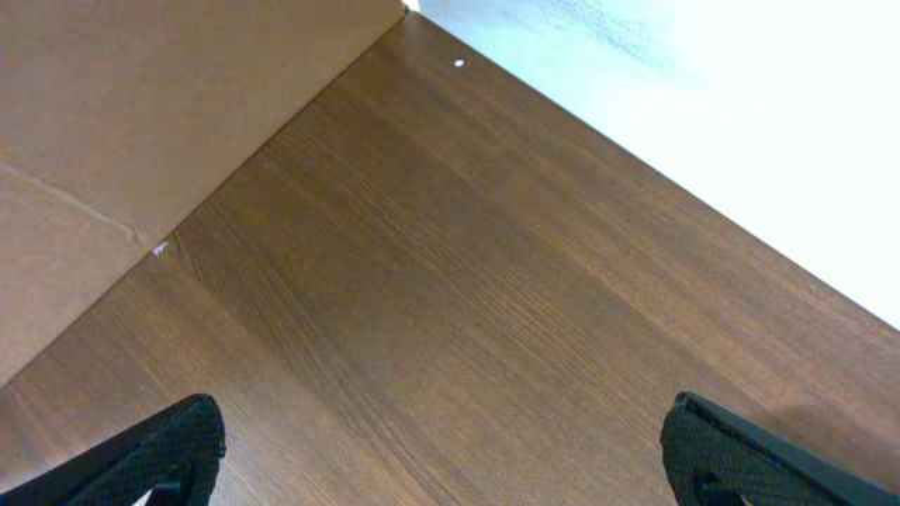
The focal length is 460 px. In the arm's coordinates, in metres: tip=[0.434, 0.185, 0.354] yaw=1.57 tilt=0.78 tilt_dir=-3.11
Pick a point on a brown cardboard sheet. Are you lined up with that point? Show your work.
Brown cardboard sheet: pixel (151, 86)
Spot straight below the gripper: (459, 410)
Gap right in the picture ≈ -0.268 m
Gap up in the picture ≈ 0.262 m
Picture right, in the arm's axes = (cos(yaw), sin(yaw)) = (cos(1.57), sin(1.57)) = (0.001, 1.000)
Picture up, in the arm's axes = (-sin(yaw), cos(yaw)) = (-1.000, 0.001)
Move = gap right · picture right + gap up · picture up = -0.268 · (0.001, 1.000) + 0.262 · (-1.000, 0.001) = (-0.262, -0.268) m
New position = tip + move = (0.434, 0.185) + (-0.262, -0.268) = (0.172, -0.083) m
Distance to move = √((-0.262)² + (-0.268)²) = 0.375 m
Lined up (within 0.02 m)? 0.375 ≥ 0.02, so no
